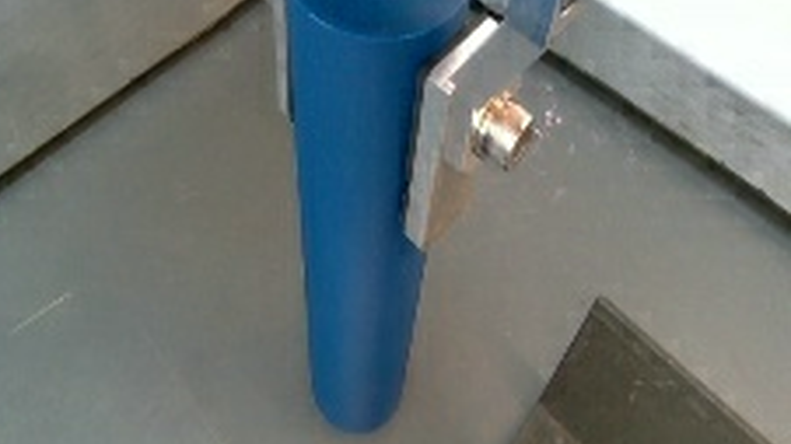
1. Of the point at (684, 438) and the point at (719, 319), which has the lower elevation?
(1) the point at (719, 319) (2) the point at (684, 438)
1
